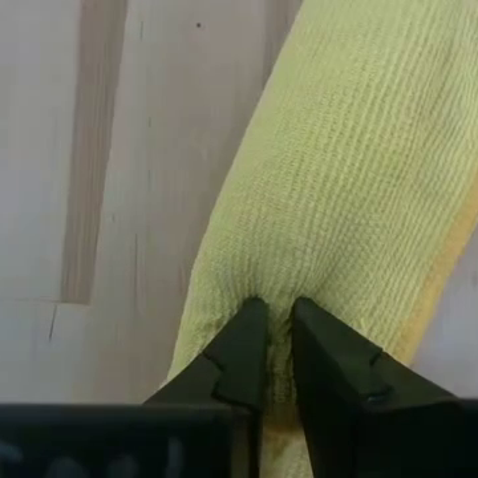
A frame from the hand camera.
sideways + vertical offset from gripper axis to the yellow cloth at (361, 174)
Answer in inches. It's 0.9 in right and 1.3 in up in the gripper's frame.
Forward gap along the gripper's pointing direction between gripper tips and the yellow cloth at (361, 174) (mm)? 14 mm ahead.
